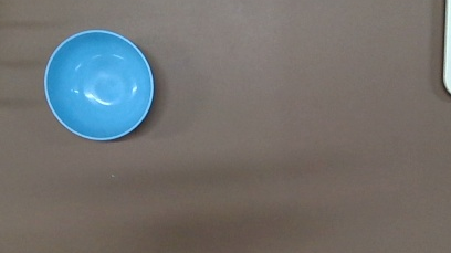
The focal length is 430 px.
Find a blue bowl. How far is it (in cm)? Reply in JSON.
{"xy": [97, 72], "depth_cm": 56.1}
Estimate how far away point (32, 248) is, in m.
0.616
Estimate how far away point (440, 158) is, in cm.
59.3
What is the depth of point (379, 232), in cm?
61.2
